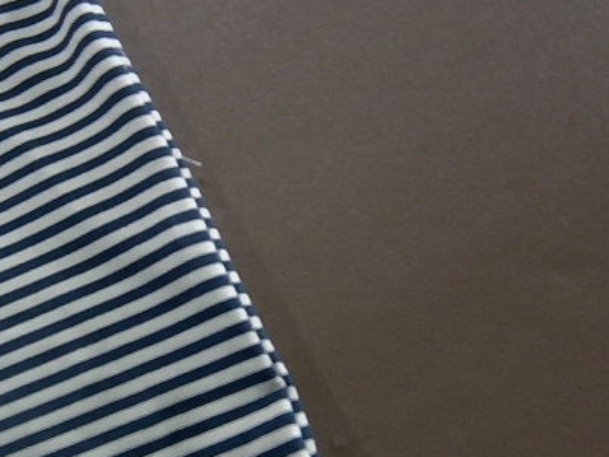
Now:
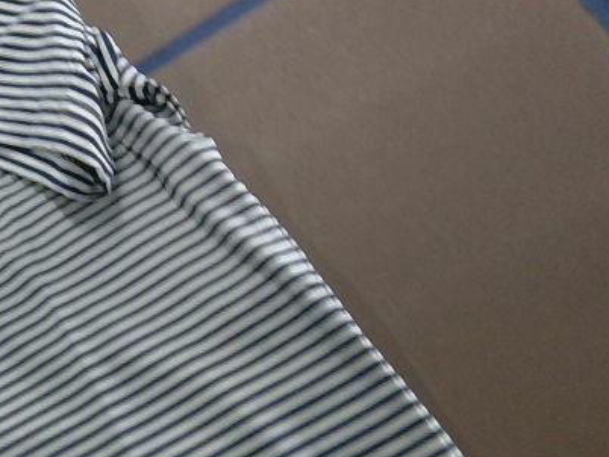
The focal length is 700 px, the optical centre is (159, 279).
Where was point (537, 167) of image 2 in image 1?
out of view
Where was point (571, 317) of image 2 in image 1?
out of view
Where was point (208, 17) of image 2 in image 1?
out of view
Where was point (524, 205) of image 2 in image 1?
out of view
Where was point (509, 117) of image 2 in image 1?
out of view
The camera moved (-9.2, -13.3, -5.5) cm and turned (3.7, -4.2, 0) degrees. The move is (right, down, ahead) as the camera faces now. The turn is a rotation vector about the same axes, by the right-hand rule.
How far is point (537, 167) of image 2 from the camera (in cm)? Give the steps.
Same point in image 1: out of view, so can't triangulate
Depth ≈ 28.2 cm
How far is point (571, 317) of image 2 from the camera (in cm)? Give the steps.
Same point in image 1: out of view, so can't triangulate
Depth ≈ 26.4 cm
